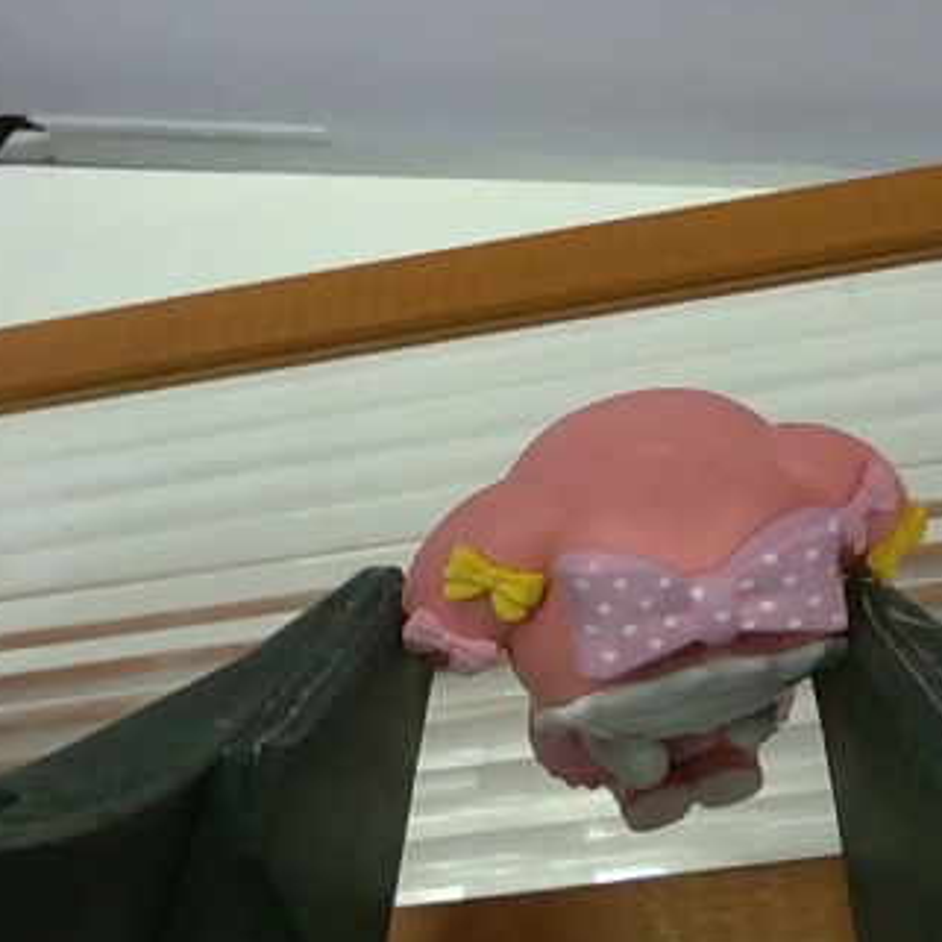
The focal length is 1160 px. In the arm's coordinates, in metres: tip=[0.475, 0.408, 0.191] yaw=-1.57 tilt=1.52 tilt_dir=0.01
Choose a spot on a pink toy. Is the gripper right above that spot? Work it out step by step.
Pink toy: at (652, 561)
Where the gripper would land: (608, 555)
Offset right in the image ≈ 0.011 m
Offset up in the image ≈ -0.018 m
Image right, in the arm's axes = (cos(yaw), sin(yaw)) = (cos(-1.57), sin(-1.57)) = (0.001, -1.000)
Image up, in the arm's axes = (-sin(yaw), cos(yaw)) = (1.000, 0.001)
Move = offset right × image right + offset up × image up = 0.011 × (0.001, -1.000) + (-0.018) × (1.000, 0.001) = (-0.018, -0.011) m
Goal = tip + move = (0.475, 0.408) + (-0.018, -0.011) = (0.457, 0.397) m
Length of the move = √((-0.018)² + (-0.011)²) = 0.021 m
Lined up (within 0.02 m)? 0.021 ≥ 0.02, so no
